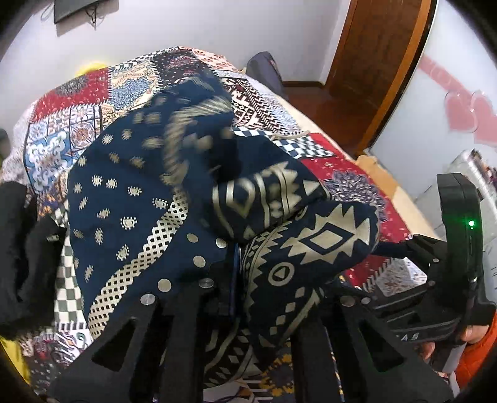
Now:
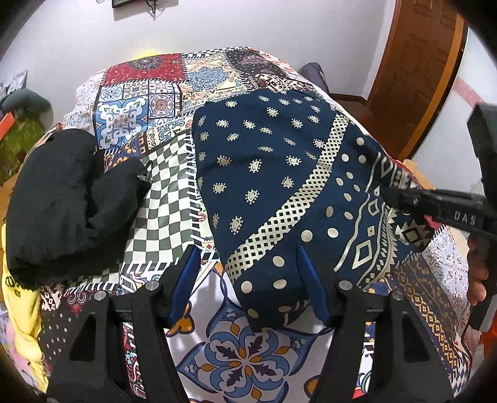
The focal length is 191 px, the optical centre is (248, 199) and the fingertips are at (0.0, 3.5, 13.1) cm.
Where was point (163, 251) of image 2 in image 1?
[79, 311]
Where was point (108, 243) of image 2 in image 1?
[45, 302]
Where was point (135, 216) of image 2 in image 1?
[55, 276]
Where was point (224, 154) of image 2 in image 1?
[76, 227]
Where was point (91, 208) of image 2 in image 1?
[21, 276]
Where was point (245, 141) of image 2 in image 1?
[91, 206]
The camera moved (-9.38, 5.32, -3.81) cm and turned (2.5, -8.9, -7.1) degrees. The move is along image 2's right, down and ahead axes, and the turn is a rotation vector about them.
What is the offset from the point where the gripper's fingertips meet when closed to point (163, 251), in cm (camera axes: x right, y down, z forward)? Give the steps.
Same point in image 1: (79, 311)
Lens distortion: too large to triangulate
Depth ≈ 18.0 cm
Right of the camera ≈ -8.9 cm
Down from the camera ≈ 5.4 cm
Offset = (right, down, depth) − fingertips = (-8.9, 5.4, 18.0) − (0.0, 3.5, 13.1) = (-8.9, 1.9, 4.9) cm
Between the fingers? no
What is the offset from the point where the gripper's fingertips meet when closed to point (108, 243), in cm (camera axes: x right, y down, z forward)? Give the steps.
Same point in image 1: (45, 302)
Lens distortion: too large to triangulate
Depth ≈ 15.4 cm
Right of the camera ≈ -14.4 cm
Down from the camera ≈ 4.5 cm
Offset = (right, down, depth) − fingertips = (-14.4, 4.5, 15.4) − (0.0, 3.5, 13.1) = (-14.4, 1.0, 2.3) cm
Between the fingers? no
